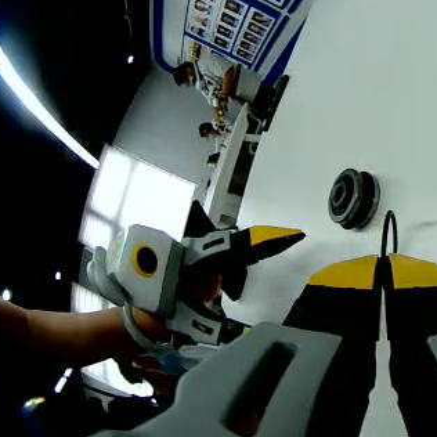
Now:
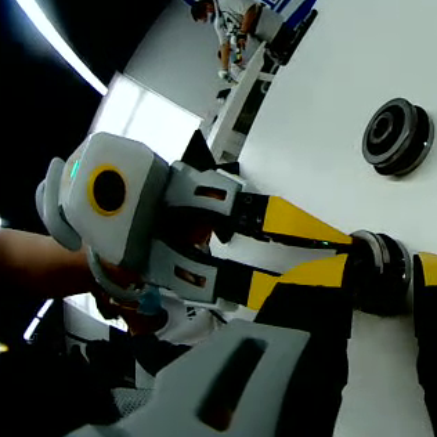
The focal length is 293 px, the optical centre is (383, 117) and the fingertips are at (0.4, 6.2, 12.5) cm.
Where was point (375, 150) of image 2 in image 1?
[337, 211]
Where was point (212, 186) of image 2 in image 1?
[215, 239]
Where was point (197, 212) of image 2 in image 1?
[206, 260]
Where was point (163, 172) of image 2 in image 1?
[180, 249]
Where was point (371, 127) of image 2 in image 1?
[332, 194]
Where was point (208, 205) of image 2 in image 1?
[214, 250]
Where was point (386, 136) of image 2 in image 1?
[342, 199]
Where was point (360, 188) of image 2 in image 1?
[331, 240]
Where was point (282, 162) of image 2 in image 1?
[272, 215]
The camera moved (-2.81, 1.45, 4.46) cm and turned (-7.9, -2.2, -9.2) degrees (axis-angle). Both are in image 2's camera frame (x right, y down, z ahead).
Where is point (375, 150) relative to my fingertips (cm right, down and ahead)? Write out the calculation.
Same point in image 1: (337, 211)
Lens distortion: too large to triangulate
Estimated depth ≈ 15.9 cm
Right of the camera = (x − centre x) × depth / focal length = (375 − 383) × 15.9 / 293 = -0.4 cm
Down from the camera = (y − centre y) × depth / focal length = (150 − 117) × 15.9 / 293 = 1.8 cm
From the fingertips = (right, down, depth) − fingertips = (-0.4, 1.8, 15.9) − (0.4, 6.2, 12.5) = (-0.8, -4.4, 3.4) cm
If I closed now, would that point be between the fingertips? no
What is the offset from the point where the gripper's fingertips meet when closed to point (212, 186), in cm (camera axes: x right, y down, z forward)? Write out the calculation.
Same point in image 1: (215, 239)
Lens distortion: too large to triangulate
Estimated depth ≈ 14.5 cm
Right of the camera ≈ -9.8 cm
Down from the camera ≈ 3.9 cm
From the fingertips = (right, down, depth) − fingertips = (-9.8, 3.9, 14.5) − (0.4, 6.2, 12.5) = (-10.2, -2.3, 2.0) cm
If I closed now, would that point be between the fingertips? no
